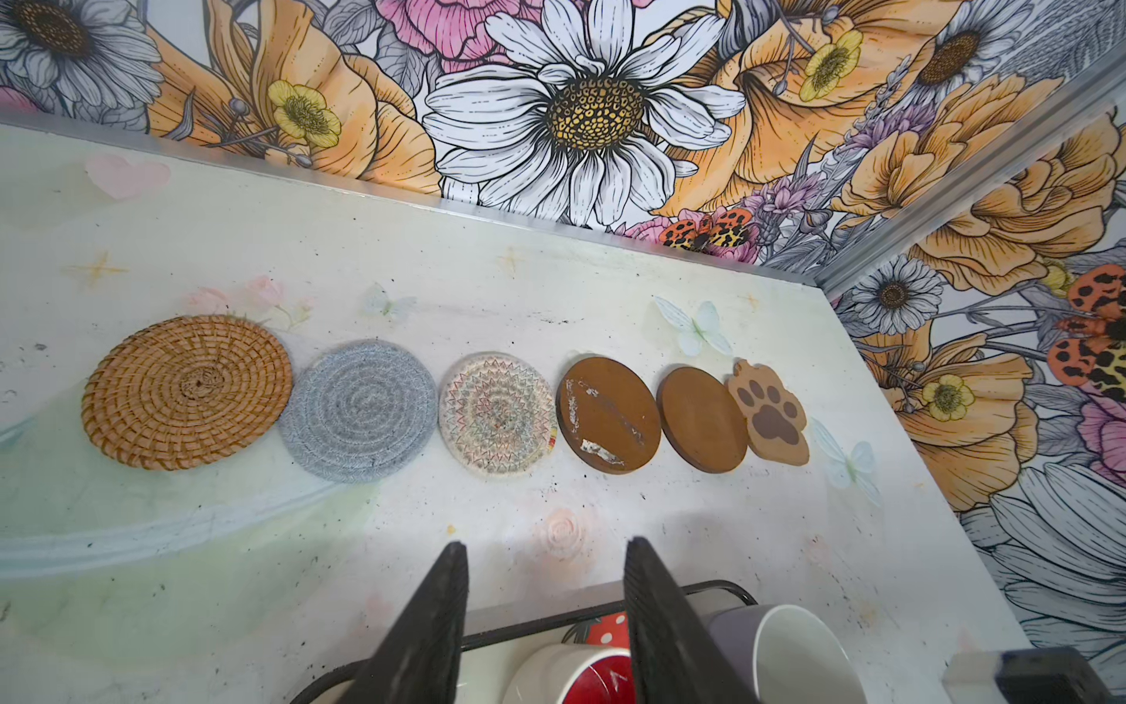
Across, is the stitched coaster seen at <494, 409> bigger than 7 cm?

yes

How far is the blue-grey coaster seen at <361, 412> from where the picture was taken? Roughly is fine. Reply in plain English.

Estimated at 30 cm.

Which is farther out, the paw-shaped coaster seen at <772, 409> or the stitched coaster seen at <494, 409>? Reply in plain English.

The paw-shaped coaster, by depth.

